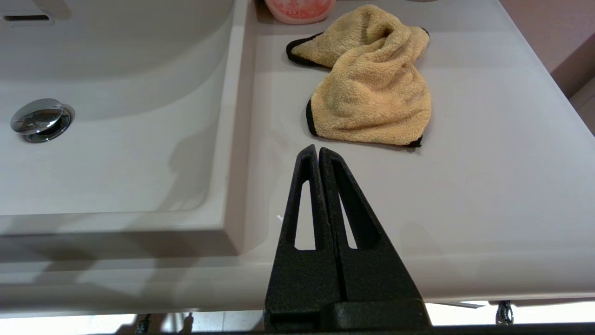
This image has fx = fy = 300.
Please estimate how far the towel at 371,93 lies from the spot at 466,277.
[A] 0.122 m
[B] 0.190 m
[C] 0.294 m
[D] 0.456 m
[B]
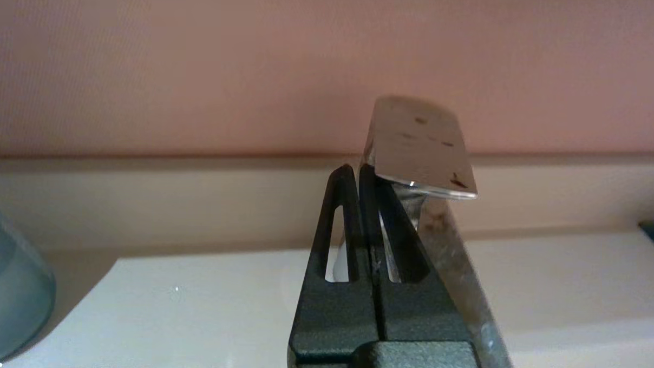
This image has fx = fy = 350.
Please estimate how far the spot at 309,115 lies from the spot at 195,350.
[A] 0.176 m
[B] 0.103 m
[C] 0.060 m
[A]
